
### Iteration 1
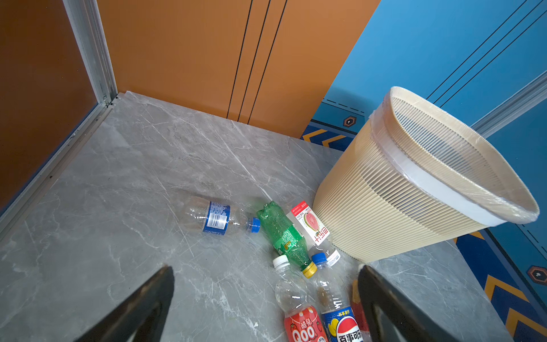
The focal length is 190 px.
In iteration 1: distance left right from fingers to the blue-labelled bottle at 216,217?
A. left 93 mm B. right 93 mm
A.

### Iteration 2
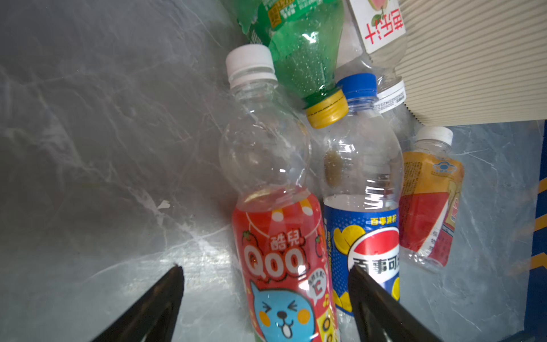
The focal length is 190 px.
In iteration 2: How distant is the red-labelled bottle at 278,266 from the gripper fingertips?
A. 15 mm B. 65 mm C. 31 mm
A.
